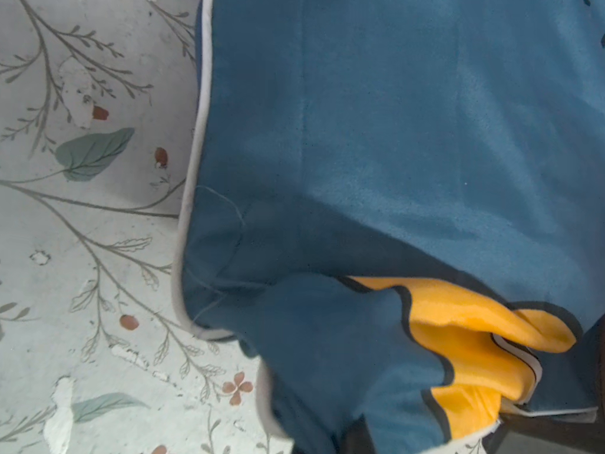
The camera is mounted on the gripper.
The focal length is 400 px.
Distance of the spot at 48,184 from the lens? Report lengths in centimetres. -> 17.7 centimeters
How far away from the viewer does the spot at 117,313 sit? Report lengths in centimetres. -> 18.8 centimeters
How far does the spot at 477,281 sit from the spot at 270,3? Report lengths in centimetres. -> 13.8 centimeters
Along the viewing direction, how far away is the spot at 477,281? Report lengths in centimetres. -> 16.6 centimeters
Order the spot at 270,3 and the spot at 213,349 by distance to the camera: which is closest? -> the spot at 270,3
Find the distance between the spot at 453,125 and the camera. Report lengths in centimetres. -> 16.7 centimeters
